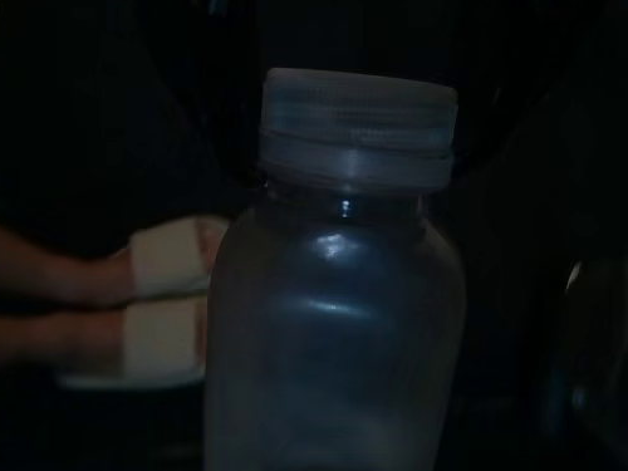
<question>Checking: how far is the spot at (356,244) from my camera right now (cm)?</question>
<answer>about 8.9 cm</answer>
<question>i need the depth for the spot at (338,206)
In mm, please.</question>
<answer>about 86 mm</answer>
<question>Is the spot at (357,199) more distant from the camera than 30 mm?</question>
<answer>yep</answer>
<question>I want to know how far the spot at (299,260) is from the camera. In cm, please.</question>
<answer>about 9.2 cm</answer>
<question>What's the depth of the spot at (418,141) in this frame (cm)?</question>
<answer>about 8.0 cm</answer>
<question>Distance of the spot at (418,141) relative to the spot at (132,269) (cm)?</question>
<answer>about 46.4 cm</answer>
